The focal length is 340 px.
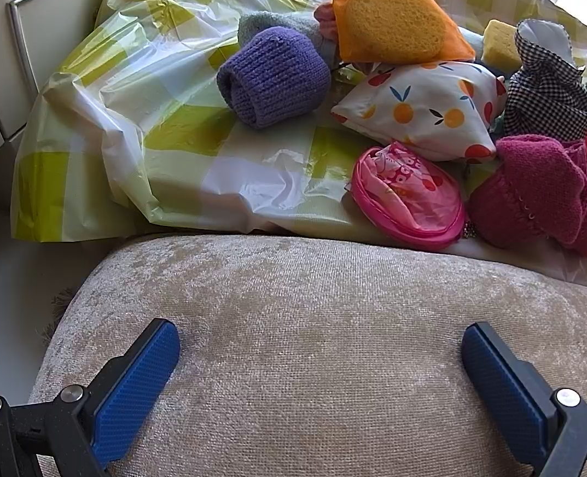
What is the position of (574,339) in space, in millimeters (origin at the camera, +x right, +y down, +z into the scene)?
(121, 46, 104)

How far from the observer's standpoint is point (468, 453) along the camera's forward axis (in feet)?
0.251

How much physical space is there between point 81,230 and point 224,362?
12.9 centimetres

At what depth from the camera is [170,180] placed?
0.612 feet

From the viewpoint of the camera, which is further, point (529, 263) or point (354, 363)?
point (529, 263)

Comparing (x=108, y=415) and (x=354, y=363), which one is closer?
(x=108, y=415)

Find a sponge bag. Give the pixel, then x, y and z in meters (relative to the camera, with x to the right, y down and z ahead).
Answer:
(392, 18), at (0.072, -0.165, 0.206)

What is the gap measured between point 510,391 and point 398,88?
0.624 ft

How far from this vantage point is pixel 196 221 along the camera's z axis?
0.609 feet

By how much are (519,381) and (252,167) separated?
0.573ft

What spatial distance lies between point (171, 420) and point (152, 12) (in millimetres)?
293

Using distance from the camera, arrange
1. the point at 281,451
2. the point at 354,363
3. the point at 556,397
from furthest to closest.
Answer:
the point at 354,363, the point at 281,451, the point at 556,397

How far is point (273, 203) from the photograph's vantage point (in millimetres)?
183

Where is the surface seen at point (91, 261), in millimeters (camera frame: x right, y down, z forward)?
(-161, 20, 232)

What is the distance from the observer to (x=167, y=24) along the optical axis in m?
0.239

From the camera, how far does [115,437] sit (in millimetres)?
70

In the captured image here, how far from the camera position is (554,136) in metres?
0.204

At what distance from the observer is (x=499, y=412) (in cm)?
7.7
